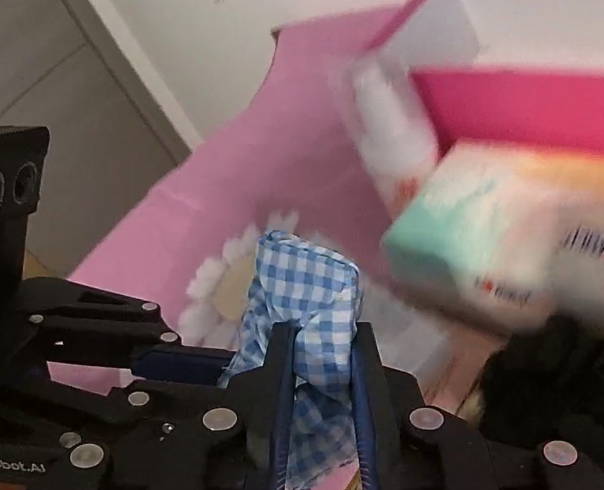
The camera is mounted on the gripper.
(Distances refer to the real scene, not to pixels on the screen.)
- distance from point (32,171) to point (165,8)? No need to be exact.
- The distance is about 101 centimeters.
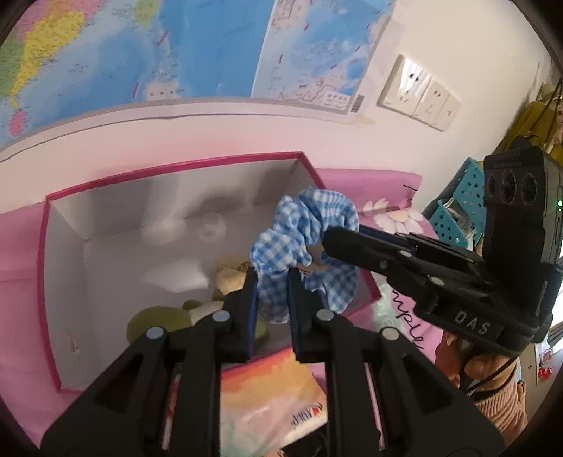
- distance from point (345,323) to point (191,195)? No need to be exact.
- The distance is about 20 centimeters.
